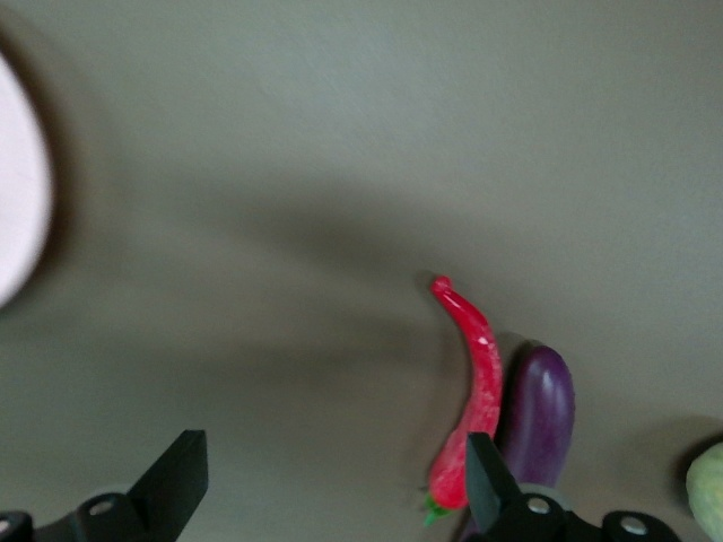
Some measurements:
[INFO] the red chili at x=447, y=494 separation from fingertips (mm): 165
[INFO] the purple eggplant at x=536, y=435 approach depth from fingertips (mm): 107
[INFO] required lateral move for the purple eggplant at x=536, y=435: right
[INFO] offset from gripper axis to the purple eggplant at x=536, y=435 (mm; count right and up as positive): (118, -48)
